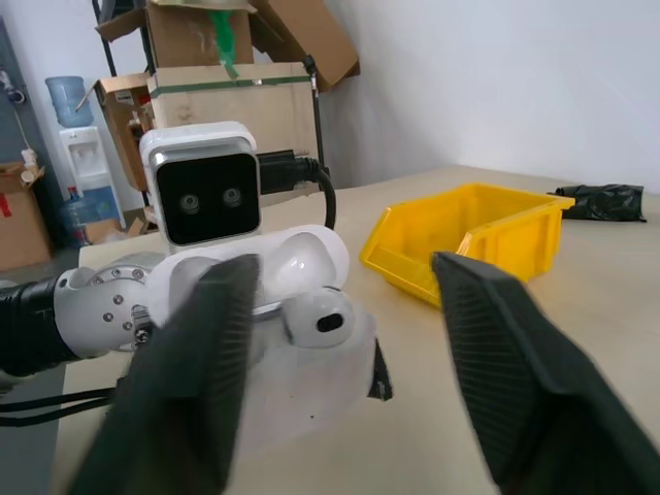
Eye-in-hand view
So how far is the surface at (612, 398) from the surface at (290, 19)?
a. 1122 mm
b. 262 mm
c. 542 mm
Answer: a
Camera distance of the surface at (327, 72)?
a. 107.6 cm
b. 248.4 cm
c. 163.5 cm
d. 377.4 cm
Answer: a
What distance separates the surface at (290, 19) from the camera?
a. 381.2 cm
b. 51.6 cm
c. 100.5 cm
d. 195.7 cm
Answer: c
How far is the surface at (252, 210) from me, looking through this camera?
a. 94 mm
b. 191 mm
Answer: b
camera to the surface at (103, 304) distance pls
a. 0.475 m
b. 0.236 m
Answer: b
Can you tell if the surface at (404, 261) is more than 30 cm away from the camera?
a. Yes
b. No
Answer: a
